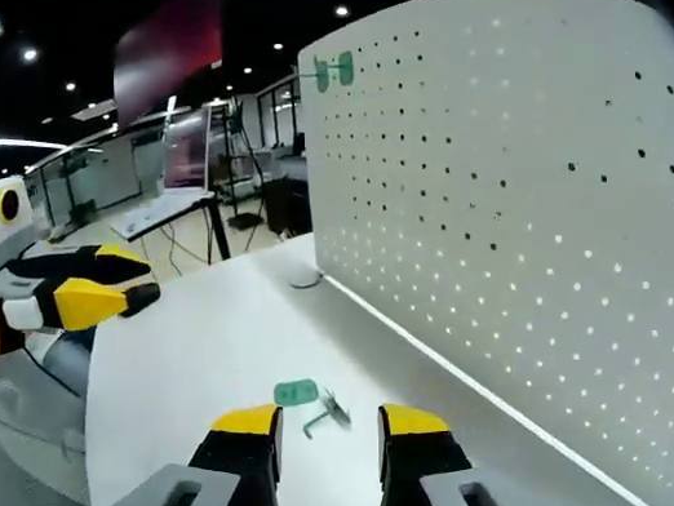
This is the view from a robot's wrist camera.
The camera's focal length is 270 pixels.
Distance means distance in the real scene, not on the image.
[INFO] the spot at pixel column 471, row 444 → the spot at pixel column 466, row 247 length: 179 millimetres.
[INFO] proximity winner the spot at pixel column 466, row 247 vs the spot at pixel column 333, row 356: The spot at pixel column 466, row 247.
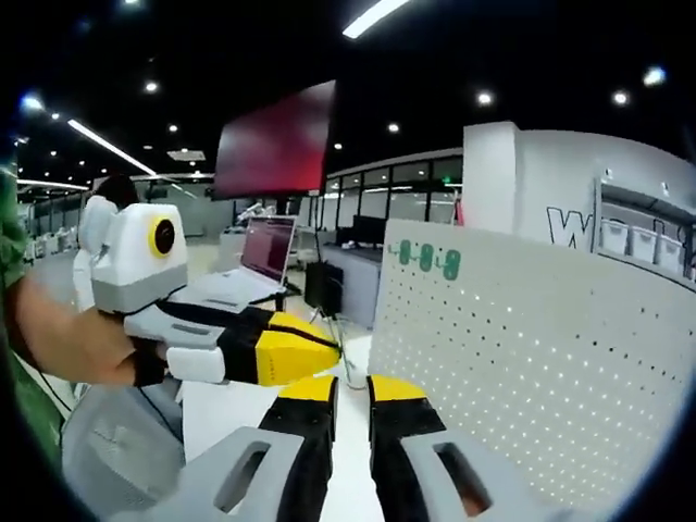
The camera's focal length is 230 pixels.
[INFO] the spot at pixel column 163, row 181 → the spot at pixel column 257, row 224 length: 5720 millimetres.
[INFO] proximity winner the spot at pixel column 257, row 224 vs the spot at pixel column 163, row 181: The spot at pixel column 257, row 224.
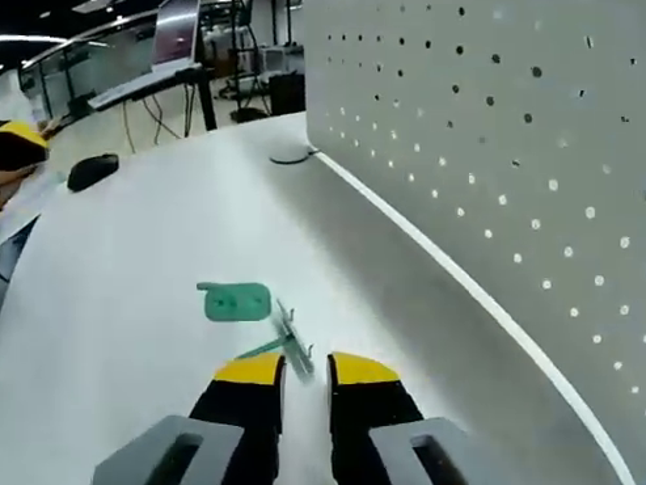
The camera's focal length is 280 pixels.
[INFO] the spot at pixel column 526, row 220 → the spot at pixel column 346, row 105 length: 194 millimetres.
[INFO] proximity winner the spot at pixel column 333, row 0 vs the spot at pixel column 526, row 220: The spot at pixel column 526, row 220.
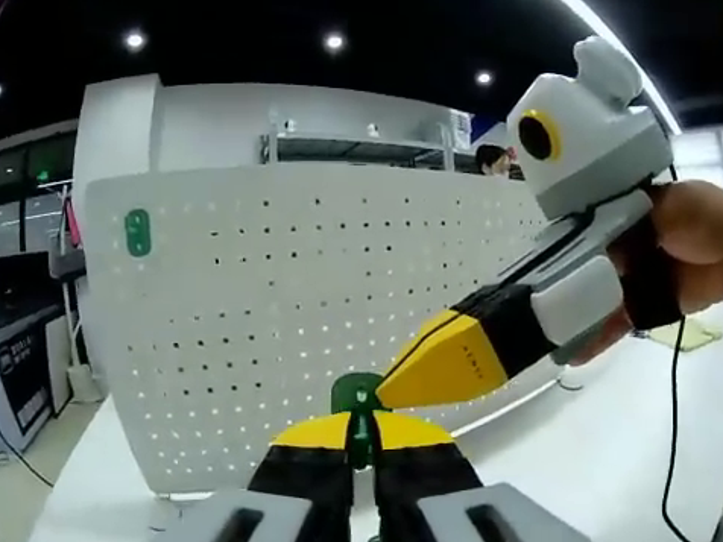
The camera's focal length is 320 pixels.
[INFO] the spot at pixel column 369, row 357 → the spot at pixel column 465, row 134 length: 3030 millimetres.
[INFO] proximity winner the spot at pixel column 243, row 88 vs the spot at pixel column 236, row 296: The spot at pixel column 236, row 296.
